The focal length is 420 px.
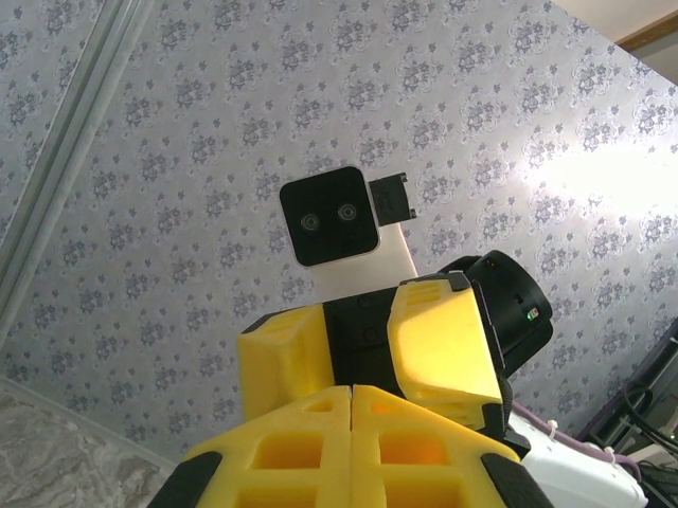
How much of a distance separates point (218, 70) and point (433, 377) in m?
0.65

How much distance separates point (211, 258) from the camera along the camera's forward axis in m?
0.69

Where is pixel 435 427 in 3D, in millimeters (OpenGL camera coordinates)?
(16, -30, -71)

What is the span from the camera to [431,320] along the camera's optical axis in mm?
111

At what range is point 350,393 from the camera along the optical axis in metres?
0.09

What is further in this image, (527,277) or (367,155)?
(367,155)

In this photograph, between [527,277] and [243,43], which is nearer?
[527,277]

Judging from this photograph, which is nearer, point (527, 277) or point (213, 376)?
point (527, 277)

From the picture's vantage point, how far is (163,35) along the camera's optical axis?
0.62 metres

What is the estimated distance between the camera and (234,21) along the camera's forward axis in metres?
0.62

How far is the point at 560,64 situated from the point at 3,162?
81.5 cm

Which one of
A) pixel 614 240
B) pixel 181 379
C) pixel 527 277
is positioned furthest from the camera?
pixel 181 379

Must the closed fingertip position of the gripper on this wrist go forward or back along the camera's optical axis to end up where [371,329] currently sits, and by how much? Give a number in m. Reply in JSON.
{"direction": "forward", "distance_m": 0.090}

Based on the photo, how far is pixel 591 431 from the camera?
725 mm

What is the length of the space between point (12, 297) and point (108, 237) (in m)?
0.20

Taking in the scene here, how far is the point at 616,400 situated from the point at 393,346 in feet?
2.64

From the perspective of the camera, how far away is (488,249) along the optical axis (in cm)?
68.0

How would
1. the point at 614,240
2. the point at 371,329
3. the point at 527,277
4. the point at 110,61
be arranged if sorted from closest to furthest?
the point at 371,329
the point at 527,277
the point at 110,61
the point at 614,240

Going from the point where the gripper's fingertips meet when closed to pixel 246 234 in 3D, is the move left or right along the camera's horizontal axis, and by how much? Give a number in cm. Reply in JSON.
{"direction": "left", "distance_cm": 16.2}

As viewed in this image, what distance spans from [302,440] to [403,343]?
4.0 centimetres

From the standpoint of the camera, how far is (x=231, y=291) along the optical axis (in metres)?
0.70

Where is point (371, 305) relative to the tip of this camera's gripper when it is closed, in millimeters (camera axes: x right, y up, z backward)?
(11, 13, -91)

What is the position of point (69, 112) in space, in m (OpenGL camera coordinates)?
(-0.413, 0.214, -0.618)

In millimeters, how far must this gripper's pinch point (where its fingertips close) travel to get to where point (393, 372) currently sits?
91

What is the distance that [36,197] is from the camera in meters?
0.65

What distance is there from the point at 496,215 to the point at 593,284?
0.679ft

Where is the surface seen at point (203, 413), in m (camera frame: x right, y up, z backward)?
(-0.253, -0.287, -0.746)
